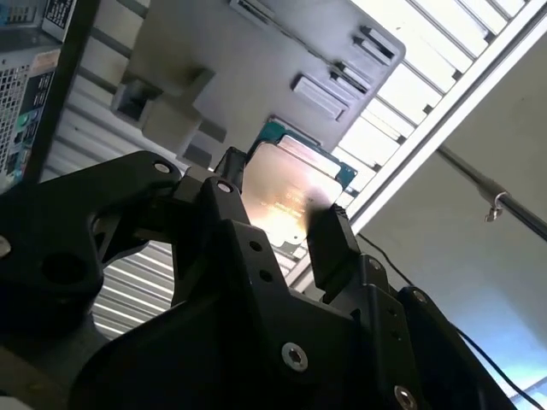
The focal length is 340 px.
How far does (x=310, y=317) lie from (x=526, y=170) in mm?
1601

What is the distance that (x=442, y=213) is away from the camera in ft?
4.653

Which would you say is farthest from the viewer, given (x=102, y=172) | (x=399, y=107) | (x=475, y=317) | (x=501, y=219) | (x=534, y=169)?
(x=475, y=317)

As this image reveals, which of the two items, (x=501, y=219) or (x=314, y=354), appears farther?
(x=501, y=219)

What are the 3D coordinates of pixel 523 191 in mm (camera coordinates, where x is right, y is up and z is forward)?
(1032, 52, 1377)

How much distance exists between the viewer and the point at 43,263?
0.060 meters

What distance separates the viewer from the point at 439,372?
3.62 inches

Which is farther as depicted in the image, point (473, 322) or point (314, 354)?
point (473, 322)

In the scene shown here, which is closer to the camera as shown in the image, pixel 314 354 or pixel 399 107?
pixel 314 354

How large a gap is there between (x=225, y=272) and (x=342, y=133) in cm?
30.0

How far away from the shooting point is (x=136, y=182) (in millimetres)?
93

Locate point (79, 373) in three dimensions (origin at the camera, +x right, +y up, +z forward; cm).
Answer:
(-3.2, -2.8, 5.4)

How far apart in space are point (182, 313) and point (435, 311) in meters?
0.080

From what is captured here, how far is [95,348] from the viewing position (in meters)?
0.061

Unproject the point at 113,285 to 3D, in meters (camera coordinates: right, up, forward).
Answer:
(-0.220, -0.112, 0.463)

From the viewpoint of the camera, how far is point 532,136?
4.104 feet

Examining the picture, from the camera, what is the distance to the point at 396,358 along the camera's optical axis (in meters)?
0.075

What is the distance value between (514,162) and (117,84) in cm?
147.0

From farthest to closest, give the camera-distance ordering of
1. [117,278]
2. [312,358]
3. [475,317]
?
[475,317], [117,278], [312,358]

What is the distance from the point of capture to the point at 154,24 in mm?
300

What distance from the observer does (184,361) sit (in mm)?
61

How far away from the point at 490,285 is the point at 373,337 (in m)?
1.929

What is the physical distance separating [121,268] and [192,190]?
392 millimetres
